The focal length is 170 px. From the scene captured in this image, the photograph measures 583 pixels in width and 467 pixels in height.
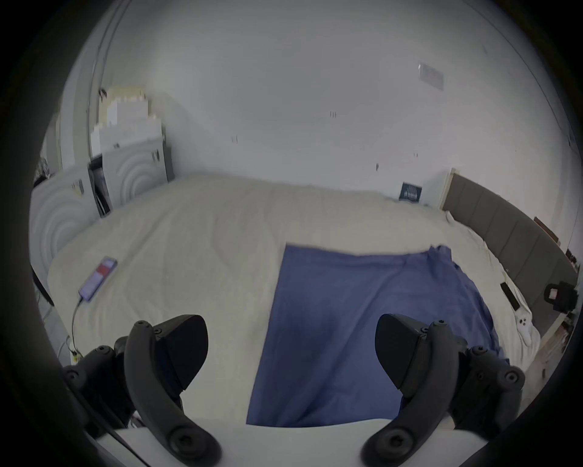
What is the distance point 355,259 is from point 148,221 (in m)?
0.75

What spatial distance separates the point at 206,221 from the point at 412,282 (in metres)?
0.68

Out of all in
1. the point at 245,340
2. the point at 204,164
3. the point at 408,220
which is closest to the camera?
the point at 245,340

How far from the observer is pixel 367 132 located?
2.944 feet

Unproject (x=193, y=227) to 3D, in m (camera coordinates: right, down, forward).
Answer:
(-0.332, -0.023, 0.522)

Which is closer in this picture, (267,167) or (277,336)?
(277,336)

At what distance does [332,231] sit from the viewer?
57.2cm

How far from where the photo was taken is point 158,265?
362 millimetres

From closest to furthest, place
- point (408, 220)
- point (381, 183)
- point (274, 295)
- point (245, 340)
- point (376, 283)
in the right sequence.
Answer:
1. point (245, 340)
2. point (274, 295)
3. point (376, 283)
4. point (408, 220)
5. point (381, 183)

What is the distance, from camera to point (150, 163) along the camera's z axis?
34.77 inches

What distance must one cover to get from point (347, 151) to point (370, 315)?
0.99 m

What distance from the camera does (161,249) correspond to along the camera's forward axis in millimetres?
410

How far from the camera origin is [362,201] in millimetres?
871

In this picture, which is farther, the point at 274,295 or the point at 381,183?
the point at 381,183

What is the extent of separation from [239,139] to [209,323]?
1133mm

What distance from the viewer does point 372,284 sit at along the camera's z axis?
1.227 feet

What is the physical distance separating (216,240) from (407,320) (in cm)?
49.8

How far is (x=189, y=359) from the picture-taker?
0.06 m

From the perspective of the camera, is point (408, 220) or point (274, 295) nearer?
point (274, 295)

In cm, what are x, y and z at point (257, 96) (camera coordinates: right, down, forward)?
(-22.3, -88.4, 86.2)

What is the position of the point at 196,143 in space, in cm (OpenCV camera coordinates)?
(-72.9, -68.9, 106.9)

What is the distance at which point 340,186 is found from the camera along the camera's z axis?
1.11 m

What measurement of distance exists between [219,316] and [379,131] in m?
1.22
